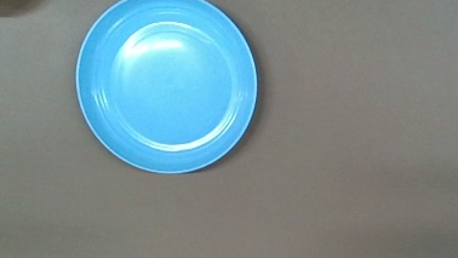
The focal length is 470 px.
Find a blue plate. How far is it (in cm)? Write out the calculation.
Location: (167, 79)
Endpoints: (76, 81), (256, 81)
Size in the image = 256 − 76 = 180 px
Physical size ≈ 19.9 cm
Depth = focal length × physical size / size in the image = 470 × 19.9 / 180 = 52.0 cm
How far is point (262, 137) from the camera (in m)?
0.549
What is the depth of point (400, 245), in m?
0.570
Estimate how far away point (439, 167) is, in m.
0.552
